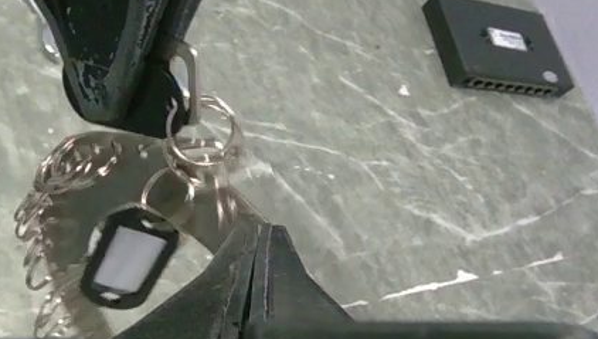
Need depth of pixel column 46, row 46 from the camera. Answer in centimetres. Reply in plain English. From the lens, pixel column 46, row 46 is about 42.0 cm away.
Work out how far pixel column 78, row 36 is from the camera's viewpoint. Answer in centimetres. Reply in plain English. The range from the camera to pixel column 78, row 36 is 16.0 cm.
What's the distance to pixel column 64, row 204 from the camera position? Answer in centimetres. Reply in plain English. From the lens, pixel column 64, row 204 is about 20.1 cm away.
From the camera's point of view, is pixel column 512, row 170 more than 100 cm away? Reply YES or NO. NO
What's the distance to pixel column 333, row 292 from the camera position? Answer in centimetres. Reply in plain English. The range from the camera to pixel column 333, row 292 is 43.9 cm.
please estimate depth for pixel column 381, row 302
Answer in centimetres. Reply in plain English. The range from the camera to pixel column 381, row 302 is 45.3 cm.
